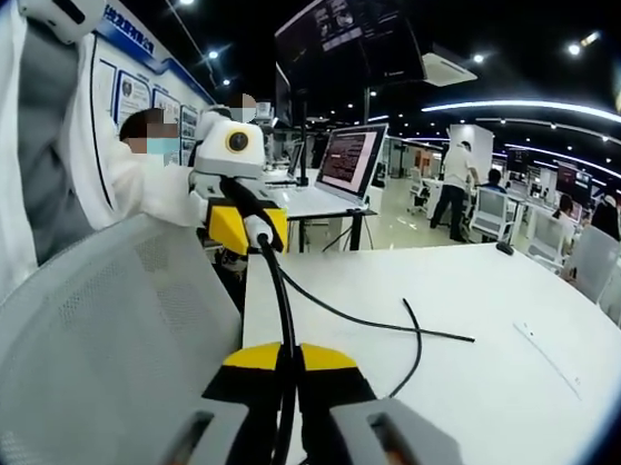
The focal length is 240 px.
The spot at (210,49) lies at roughly 2605 millimeters from the camera.
The spot at (179,98) sits deeper in the scene than the spot at (285,41), by 1832 millimeters.
The picture puts the spot at (313,295) at a depth of 482 millimeters.
The distance between the camera and the spot at (445,214) comes out to 3323 millimeters.
Comparing how far the spot at (400,344) and the spot at (302,214) are from the camera, the farther is the spot at (302,214).
In the real scene, the spot at (179,98) and the spot at (313,295) are separated by 3428 millimeters, point to point.
